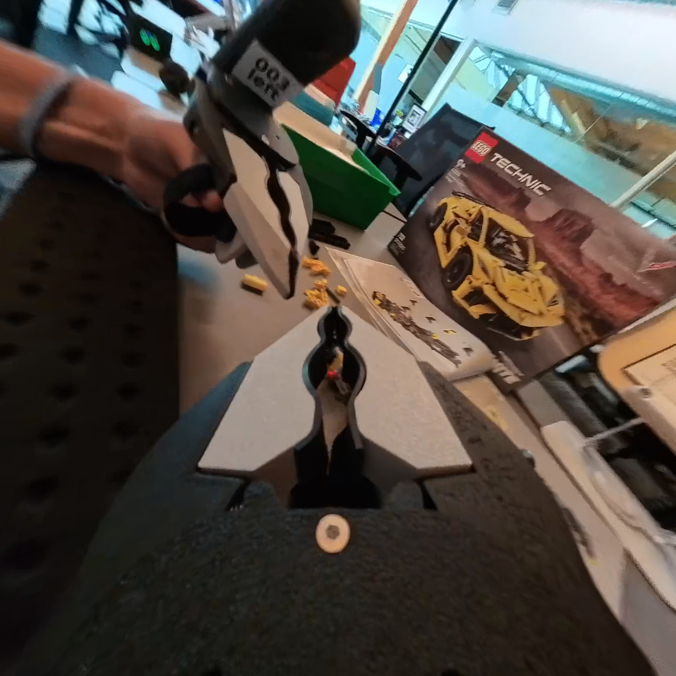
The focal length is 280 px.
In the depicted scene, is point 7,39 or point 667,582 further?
point 7,39

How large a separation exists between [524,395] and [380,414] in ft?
1.76

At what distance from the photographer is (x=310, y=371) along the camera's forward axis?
0.10 m

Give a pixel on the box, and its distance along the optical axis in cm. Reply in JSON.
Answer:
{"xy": [530, 252], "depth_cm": 43.3}

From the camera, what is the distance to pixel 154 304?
7.48 inches

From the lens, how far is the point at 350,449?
0.733 feet

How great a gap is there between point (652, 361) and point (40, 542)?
0.56 m

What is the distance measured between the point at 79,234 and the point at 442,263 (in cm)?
51.1

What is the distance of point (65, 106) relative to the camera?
0.662 ft

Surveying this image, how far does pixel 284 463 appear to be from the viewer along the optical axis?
67 millimetres

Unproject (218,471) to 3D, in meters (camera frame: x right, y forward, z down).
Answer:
(-0.027, 0.064, 0.030)

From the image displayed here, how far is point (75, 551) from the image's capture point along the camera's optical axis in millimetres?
103

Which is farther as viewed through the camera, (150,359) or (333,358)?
(333,358)

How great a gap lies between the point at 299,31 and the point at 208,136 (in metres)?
0.09

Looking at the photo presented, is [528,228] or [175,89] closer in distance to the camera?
[528,228]

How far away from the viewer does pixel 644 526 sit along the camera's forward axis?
402 millimetres

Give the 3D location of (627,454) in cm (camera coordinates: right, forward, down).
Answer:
(174.9, 171.5, 70.4)

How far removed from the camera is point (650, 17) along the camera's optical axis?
291.9 cm

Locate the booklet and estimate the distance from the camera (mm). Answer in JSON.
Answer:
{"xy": [406, 311], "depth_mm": 451}
